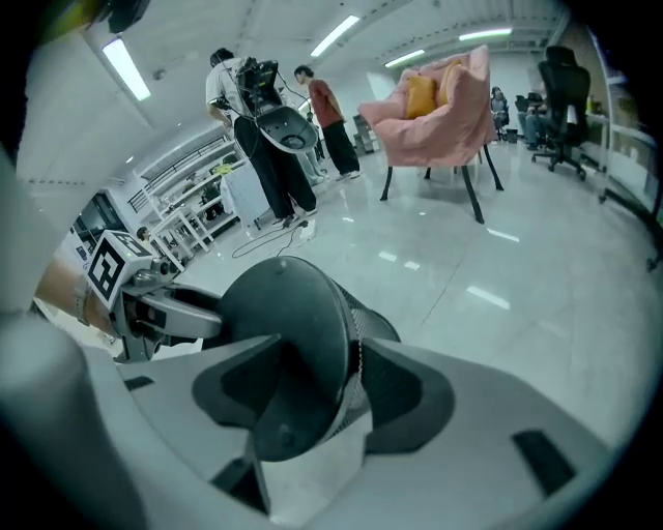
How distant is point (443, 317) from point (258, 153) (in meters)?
1.396

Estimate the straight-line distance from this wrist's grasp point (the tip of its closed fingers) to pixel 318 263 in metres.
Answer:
0.607

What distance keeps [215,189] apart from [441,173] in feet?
11.233

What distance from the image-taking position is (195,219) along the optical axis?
230.1 cm

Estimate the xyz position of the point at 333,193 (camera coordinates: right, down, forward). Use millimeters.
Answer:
(102, -765, 1622)

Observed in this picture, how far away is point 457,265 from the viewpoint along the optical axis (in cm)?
41.1

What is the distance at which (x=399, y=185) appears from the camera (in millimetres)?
1105

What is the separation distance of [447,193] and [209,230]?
3513mm

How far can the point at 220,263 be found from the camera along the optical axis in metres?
1.317

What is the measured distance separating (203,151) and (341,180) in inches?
120.93

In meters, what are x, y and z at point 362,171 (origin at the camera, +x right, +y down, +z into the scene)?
(0.573, -1.371, 2.107)

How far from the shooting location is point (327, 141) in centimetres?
176.0

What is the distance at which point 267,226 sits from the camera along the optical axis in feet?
5.142

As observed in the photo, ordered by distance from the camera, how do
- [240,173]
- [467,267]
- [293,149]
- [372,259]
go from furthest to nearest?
[240,173], [293,149], [372,259], [467,267]

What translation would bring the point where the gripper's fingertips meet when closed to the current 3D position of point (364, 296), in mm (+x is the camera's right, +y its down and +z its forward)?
(134, 54, 372)

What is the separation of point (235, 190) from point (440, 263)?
169.9 cm

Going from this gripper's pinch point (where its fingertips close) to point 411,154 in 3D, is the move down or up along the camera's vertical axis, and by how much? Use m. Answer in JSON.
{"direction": "up", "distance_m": 0.570}

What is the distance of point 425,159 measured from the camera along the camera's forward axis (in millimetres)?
571

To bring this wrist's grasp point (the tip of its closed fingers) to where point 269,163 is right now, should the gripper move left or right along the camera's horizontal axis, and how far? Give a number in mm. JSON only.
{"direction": "left", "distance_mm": 402}

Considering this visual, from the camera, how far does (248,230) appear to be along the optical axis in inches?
72.50

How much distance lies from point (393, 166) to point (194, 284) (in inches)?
72.90

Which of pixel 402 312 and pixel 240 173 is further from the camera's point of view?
pixel 240 173

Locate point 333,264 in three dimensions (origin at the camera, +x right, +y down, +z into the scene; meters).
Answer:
(0.040, 0.007, 0.665)

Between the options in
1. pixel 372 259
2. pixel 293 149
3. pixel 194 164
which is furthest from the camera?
pixel 194 164

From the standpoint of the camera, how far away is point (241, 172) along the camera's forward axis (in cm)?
131.6

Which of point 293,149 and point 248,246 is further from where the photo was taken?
point 248,246

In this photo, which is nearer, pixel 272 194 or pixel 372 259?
pixel 372 259
